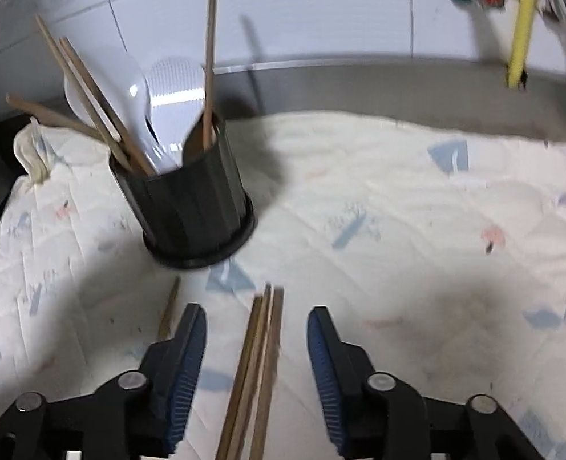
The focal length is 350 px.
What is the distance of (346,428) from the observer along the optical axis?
7.2cm

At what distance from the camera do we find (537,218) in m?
0.286

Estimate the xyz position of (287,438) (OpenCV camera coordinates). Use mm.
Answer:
(6, 140, 205)

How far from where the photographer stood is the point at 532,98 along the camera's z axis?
0.304 meters

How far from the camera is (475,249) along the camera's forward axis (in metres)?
0.284

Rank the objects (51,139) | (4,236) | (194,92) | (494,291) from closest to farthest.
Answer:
(494,291) → (194,92) → (4,236) → (51,139)

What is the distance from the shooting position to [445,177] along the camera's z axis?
0.342 m

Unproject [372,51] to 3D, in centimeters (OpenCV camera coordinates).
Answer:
(9.9, -19.0, 33.2)

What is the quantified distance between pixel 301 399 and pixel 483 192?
26.8 cm

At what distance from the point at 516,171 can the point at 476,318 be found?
18.8 centimetres

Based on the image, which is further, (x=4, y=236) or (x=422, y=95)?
(x=4, y=236)

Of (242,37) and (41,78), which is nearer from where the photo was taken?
(242,37)

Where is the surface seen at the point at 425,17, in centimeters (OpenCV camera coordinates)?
(15.3, -21.7, 29.2)

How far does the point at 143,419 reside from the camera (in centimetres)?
6.5

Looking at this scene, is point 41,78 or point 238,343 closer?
point 238,343

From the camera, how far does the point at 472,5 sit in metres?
0.268

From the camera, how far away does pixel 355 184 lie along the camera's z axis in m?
0.360

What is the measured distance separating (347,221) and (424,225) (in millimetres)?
75

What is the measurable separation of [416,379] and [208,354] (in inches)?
6.18

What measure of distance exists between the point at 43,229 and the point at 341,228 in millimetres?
372

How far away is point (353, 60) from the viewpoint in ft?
1.066

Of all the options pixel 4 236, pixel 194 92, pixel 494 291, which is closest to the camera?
pixel 494 291

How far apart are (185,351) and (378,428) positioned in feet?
0.181
